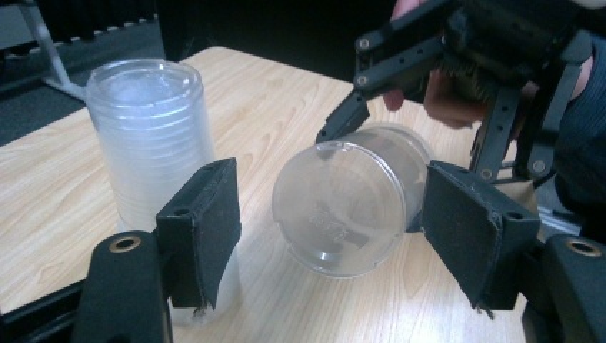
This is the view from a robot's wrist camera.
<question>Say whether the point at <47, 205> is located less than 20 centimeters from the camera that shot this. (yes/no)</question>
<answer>No</answer>
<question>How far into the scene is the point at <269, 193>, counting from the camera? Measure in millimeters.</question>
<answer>Approximately 346 millimeters</answer>
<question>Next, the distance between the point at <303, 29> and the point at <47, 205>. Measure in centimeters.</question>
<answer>Approximately 101.0 centimeters</answer>
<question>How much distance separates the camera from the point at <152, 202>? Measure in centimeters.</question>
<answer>Approximately 15.4 centimeters</answer>
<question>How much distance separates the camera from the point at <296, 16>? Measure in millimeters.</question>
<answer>Approximately 1099 millimeters</answer>
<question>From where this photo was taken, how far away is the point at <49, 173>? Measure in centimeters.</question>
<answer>Approximately 33.4 centimeters</answer>
